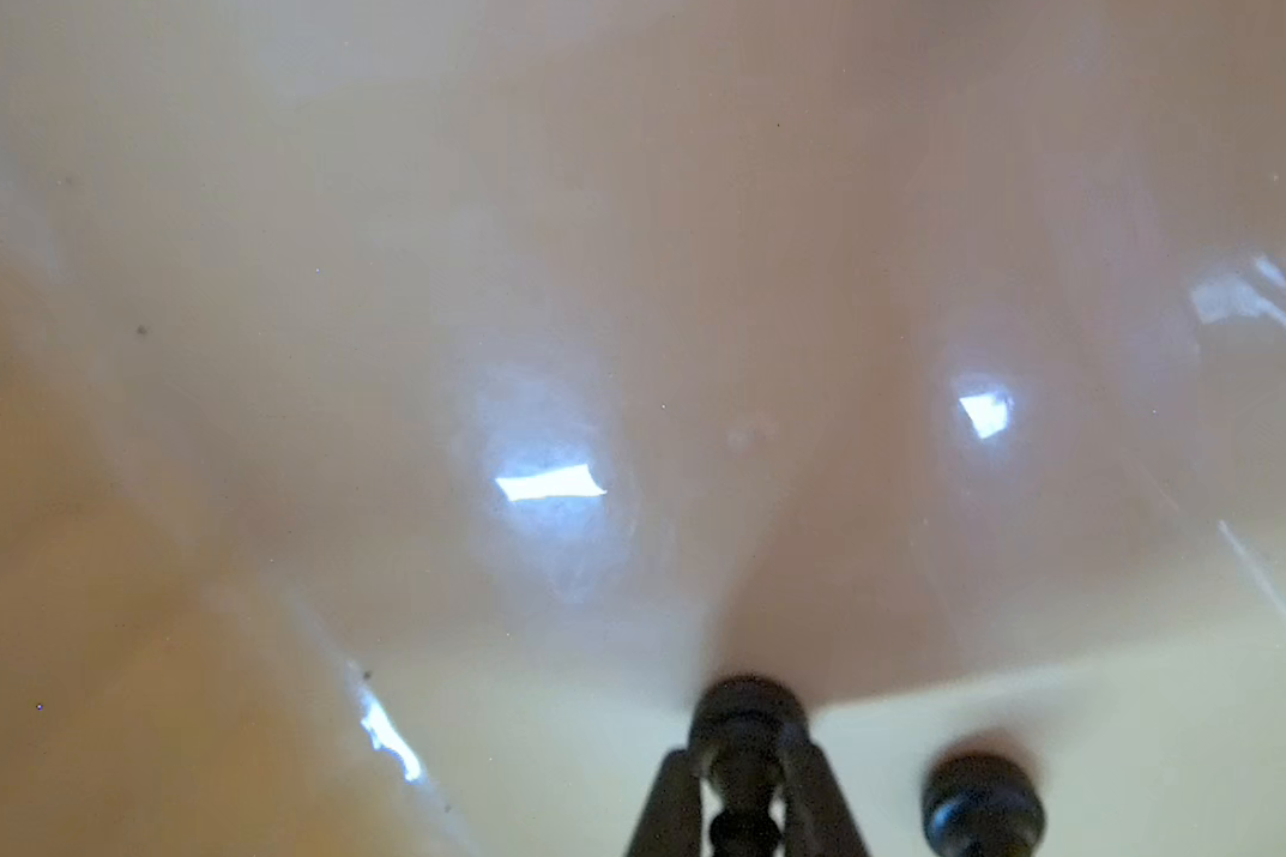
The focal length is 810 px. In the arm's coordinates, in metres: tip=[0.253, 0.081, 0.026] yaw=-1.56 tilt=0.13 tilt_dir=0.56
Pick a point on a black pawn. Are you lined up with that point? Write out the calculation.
Black pawn: pixel (979, 806)
Going straight down, the gripper lands at: (723, 790)
Error right in the image ≈ 0.033 m
Error up in the image ≈ -0.009 m
Image right, in the arm's axes = (cos(yaw), sin(yaw)) = (cos(-1.56), sin(-1.56)) = (0.011, -1.000)
Image up, in the arm's axes = (-sin(yaw), cos(yaw)) = (1.000, 0.011)
Move = error right × image right + error up × image up = 0.033 × (0.011, -1.000) + (-0.009) × (1.000, 0.011) = (-0.009, -0.033) m
Target = tip + move = (0.253, 0.081) + (-0.009, -0.033) = (0.244, 0.048) m
Length of the move = √((-0.009)² + (-0.033)²) = 0.034 m
Lined up (within 0.02 m)? 0.034 ≥ 0.02, so no
